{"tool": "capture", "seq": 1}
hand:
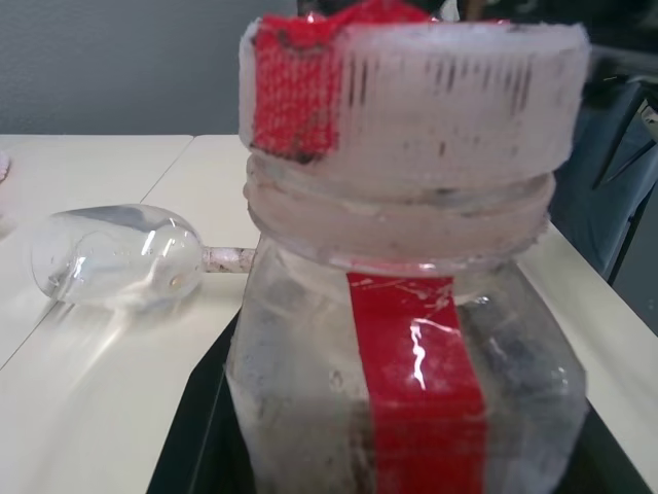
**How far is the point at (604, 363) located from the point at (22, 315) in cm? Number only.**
37.4

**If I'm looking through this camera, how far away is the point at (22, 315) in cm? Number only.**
27.1

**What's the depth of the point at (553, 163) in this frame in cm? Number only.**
7.3

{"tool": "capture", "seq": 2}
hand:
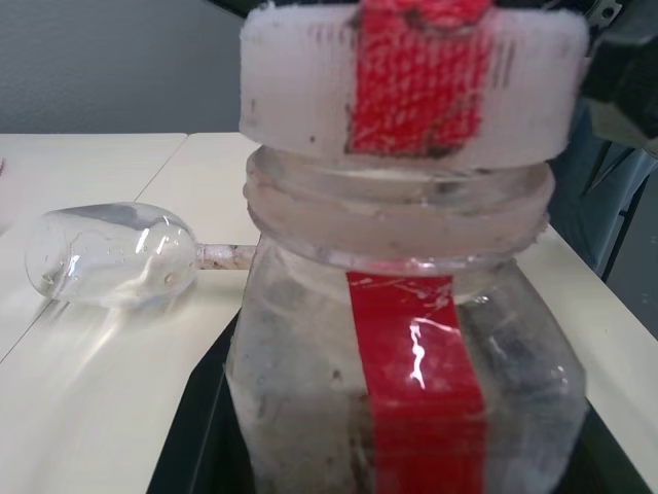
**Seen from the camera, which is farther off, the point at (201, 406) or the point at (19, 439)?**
point at (19, 439)

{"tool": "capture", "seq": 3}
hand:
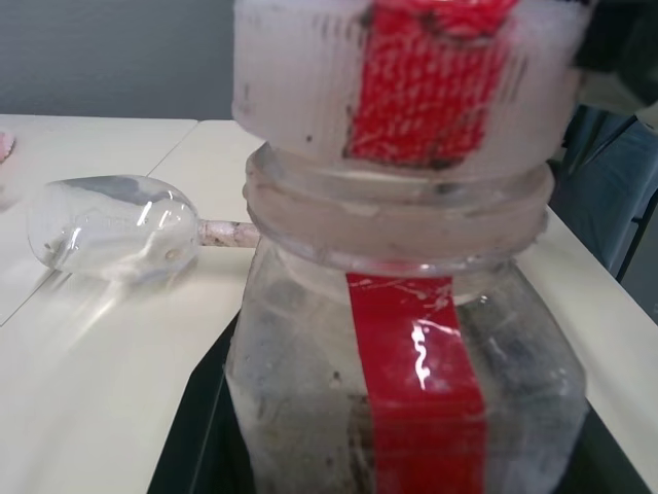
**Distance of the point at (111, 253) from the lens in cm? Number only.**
24.8

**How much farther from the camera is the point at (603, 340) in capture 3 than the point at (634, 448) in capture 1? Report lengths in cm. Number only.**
4.7

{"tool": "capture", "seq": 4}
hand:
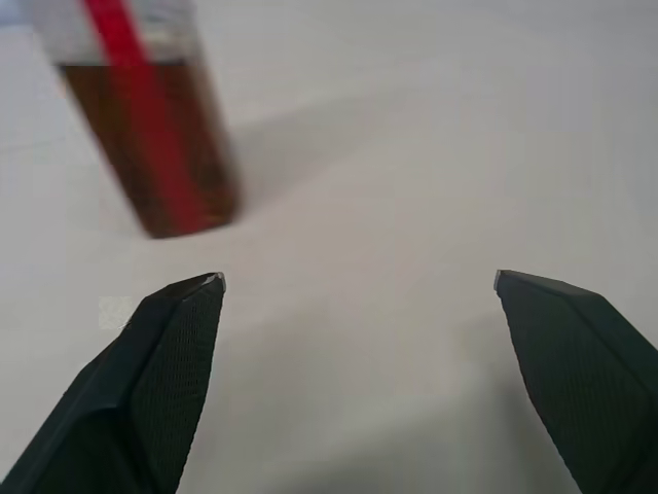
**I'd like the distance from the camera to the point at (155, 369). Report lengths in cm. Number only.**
6.4

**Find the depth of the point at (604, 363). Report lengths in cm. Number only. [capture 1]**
23.8

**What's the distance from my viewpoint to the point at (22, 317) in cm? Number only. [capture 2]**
26.8

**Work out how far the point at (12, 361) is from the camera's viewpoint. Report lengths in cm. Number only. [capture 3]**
21.9

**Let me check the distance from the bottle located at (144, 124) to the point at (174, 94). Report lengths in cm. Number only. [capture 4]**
1.6

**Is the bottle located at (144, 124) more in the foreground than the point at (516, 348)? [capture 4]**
no

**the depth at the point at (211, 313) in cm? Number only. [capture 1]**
27.2

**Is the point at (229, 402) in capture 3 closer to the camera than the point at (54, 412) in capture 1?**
yes

